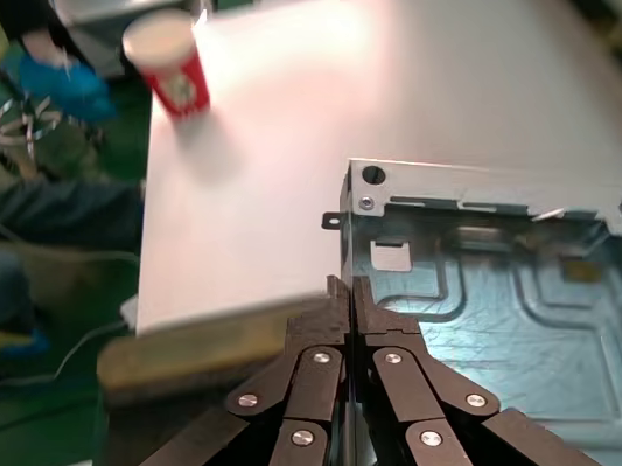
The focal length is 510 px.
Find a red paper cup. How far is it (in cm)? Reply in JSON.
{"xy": [158, 37], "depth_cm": 60.5}
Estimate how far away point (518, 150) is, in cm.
55.1
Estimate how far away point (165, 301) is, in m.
0.524
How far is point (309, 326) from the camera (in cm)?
13.2
